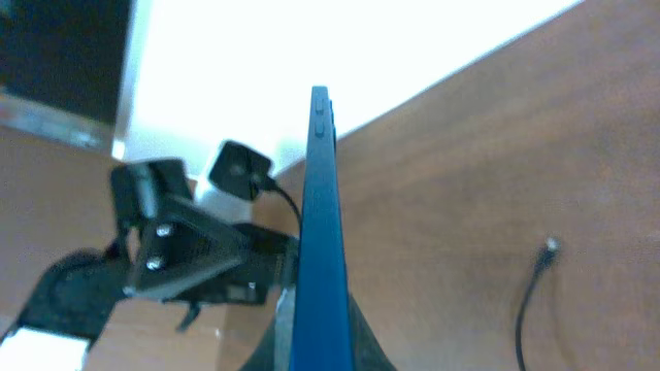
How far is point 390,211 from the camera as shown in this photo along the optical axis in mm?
493

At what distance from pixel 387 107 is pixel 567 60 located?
0.27 m

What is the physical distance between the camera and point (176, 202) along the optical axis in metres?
0.21

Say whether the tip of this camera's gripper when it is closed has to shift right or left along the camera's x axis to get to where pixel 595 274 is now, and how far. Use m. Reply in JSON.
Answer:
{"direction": "right", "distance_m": 0.218}

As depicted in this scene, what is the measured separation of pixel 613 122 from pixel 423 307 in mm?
266

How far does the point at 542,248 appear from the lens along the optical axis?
0.31 metres

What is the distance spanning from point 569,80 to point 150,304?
0.96 m

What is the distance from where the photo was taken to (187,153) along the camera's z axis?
84.5 cm

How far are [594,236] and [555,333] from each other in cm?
8.8

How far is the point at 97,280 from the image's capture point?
270 millimetres

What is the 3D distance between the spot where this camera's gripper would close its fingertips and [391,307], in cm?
37.8

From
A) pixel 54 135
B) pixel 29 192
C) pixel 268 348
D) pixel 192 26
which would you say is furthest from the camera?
pixel 54 135

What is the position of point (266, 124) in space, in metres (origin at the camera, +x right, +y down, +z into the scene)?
(-0.120, -0.120, 0.667)

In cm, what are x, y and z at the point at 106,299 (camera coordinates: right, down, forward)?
(-18.2, 9.5, 27.4)

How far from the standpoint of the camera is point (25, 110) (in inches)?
30.71

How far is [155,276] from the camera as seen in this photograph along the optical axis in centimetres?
19.8

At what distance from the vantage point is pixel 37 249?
28.92 inches

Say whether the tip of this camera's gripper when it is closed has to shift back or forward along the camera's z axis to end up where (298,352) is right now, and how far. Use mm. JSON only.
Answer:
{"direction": "back", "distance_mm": 35}

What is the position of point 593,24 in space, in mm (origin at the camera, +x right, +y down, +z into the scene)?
(259, -156, 322)

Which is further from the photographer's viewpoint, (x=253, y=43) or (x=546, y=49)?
(x=253, y=43)

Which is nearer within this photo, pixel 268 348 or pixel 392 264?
pixel 268 348

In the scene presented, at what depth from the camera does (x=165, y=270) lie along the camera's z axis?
7.80 inches

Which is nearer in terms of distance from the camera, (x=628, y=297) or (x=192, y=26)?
(x=628, y=297)

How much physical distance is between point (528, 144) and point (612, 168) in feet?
0.26

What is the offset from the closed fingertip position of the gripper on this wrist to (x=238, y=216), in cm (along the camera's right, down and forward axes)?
(-7.6, -0.7, 19.6)

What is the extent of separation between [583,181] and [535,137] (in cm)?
6.7

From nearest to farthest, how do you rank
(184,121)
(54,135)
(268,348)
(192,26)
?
(268,348), (192,26), (184,121), (54,135)
